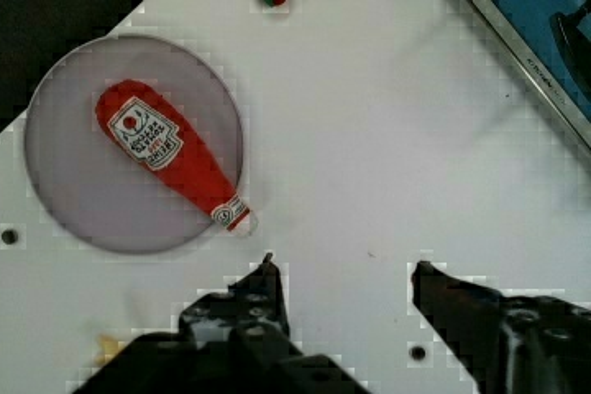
Taking its longest dimension, the ketchup measures about 0.216 m.
In reality, the ketchup is 0.059 m wide.
The estimated distance from the plate at x=74, y=179 to the table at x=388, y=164 is 0.352 m.
